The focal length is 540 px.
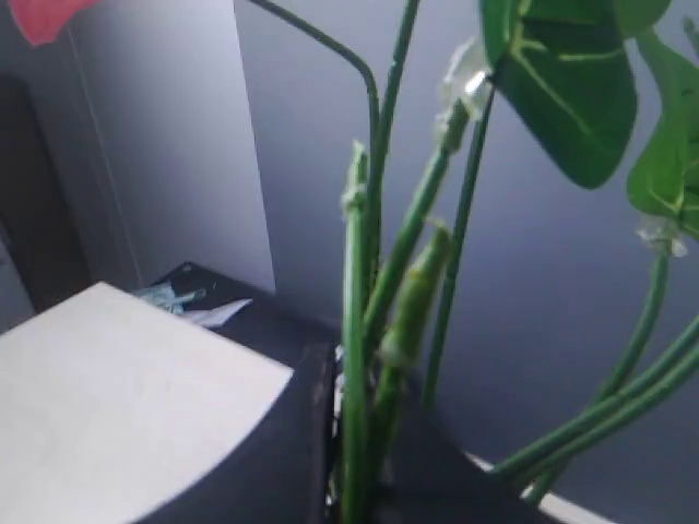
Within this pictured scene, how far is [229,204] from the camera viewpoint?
1.154 metres

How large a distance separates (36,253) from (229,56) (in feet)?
3.119

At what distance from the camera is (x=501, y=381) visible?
87.0cm

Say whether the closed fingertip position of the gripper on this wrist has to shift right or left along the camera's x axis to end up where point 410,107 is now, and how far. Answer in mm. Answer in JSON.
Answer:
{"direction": "right", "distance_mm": 86}

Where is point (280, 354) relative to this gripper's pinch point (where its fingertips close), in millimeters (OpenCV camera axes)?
(-126, 186, 890)

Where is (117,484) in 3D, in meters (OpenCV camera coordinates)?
(-0.229, 0.244, 0.539)

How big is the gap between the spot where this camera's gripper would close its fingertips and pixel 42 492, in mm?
557

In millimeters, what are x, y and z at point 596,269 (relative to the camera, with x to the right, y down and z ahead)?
(317, 39, 691)

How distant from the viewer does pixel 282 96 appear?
88.7 centimetres

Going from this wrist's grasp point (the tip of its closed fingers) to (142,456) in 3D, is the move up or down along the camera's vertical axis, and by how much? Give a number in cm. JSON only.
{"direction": "down", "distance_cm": 19.7}

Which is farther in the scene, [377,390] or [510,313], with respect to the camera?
[510,313]

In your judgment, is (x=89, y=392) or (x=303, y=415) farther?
(x=89, y=392)

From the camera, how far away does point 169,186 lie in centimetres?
126.4

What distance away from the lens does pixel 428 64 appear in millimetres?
697

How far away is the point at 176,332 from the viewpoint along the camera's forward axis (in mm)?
754

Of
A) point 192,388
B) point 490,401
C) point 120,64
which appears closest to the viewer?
point 192,388

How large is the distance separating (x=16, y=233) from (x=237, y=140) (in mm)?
819

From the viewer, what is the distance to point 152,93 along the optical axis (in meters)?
1.145

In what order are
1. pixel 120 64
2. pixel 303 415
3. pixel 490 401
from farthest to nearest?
1. pixel 120 64
2. pixel 490 401
3. pixel 303 415

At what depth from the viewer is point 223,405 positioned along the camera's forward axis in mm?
623

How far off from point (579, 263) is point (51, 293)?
58.03 inches

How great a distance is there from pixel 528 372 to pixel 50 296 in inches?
54.19

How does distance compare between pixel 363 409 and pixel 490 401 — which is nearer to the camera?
pixel 363 409

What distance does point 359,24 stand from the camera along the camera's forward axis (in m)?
0.730

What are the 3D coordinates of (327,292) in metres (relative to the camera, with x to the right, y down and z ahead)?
(-0.040, 0.103, 1.031)

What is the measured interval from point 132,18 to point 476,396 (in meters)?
0.971

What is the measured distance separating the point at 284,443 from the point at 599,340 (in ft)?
2.458
